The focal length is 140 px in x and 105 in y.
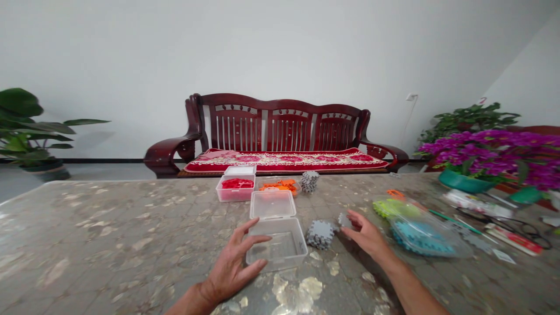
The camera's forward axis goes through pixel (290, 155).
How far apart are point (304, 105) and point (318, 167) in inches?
31.97

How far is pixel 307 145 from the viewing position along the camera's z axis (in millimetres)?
1476

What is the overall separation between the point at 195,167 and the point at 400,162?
153.7 centimetres

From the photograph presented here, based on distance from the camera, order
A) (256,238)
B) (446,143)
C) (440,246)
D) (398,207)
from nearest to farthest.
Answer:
(256,238)
(440,246)
(398,207)
(446,143)

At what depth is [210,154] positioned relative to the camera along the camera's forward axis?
3.760 feet

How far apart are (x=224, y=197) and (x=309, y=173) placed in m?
0.33

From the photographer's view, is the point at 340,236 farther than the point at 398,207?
No

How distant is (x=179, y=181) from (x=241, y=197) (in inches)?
12.65

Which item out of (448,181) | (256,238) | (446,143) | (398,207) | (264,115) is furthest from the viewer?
(264,115)

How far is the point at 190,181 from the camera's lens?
1.891 feet

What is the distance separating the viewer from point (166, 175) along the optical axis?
0.85 metres

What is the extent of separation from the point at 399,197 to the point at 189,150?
4.420ft

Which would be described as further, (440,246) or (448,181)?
(448,181)

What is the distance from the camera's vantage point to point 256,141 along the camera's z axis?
1.35 meters

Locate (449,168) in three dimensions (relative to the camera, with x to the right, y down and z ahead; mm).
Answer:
(840, 88, 726)

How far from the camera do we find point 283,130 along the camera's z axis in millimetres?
1369

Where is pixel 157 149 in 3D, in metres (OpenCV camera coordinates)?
(-0.775, -0.048, 0.799)

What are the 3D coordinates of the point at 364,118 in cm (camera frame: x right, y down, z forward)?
(77.4, -51.1, 144.1)

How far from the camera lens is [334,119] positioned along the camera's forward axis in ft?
4.80

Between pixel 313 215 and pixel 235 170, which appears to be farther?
pixel 235 170

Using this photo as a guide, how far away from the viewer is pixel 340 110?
143.6 cm

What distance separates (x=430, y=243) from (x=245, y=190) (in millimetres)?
547

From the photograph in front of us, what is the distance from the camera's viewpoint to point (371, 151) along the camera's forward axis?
1.41 meters
